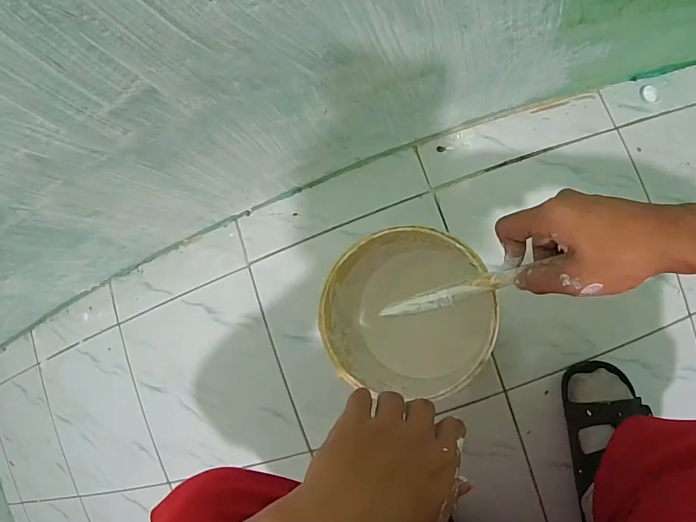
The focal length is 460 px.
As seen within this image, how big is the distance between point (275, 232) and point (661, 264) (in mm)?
551

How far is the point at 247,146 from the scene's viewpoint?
0.507 m

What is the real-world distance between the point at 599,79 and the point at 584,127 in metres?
0.082

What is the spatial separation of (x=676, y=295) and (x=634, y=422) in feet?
0.686

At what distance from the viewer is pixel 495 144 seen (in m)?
0.621

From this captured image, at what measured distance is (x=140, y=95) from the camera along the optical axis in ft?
1.138

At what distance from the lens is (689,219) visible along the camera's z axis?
0.233 m

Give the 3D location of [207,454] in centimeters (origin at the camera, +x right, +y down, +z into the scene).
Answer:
(-24.5, 31.8, 69.9)

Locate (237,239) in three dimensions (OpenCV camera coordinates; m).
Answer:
(-0.174, -0.034, 0.711)

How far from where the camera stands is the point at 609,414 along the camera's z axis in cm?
49.4

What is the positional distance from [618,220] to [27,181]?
52.3cm

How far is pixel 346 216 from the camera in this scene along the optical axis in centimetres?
66.3

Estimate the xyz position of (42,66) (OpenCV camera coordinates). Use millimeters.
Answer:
(-226, -141, 258)

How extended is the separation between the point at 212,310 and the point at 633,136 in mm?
701

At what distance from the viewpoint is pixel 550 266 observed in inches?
11.80

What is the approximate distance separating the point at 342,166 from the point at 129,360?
0.506 metres

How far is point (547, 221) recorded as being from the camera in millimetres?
297

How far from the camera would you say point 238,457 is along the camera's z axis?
0.686 metres
